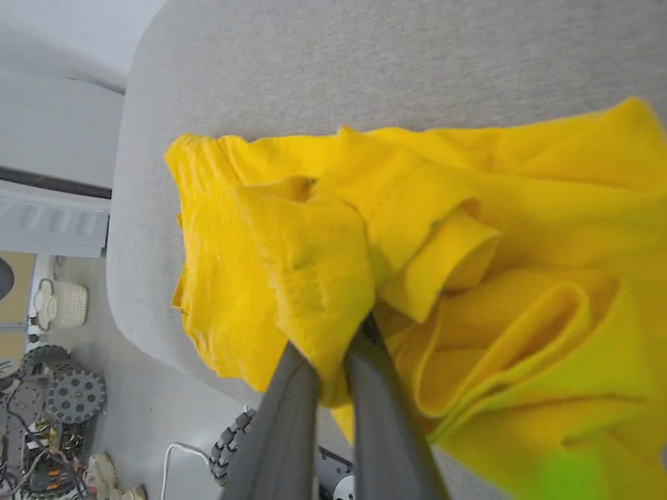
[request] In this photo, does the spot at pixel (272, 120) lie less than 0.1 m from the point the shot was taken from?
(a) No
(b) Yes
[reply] a
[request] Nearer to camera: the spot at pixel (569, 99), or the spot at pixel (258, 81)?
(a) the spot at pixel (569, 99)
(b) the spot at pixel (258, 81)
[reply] a
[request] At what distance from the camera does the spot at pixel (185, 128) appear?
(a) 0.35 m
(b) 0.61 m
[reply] a
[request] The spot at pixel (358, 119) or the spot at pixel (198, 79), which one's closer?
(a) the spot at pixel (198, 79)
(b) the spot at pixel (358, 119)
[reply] b
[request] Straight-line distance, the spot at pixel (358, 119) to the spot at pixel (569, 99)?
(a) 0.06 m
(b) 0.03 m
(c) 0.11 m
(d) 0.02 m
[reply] c
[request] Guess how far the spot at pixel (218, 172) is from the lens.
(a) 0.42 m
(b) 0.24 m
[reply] b
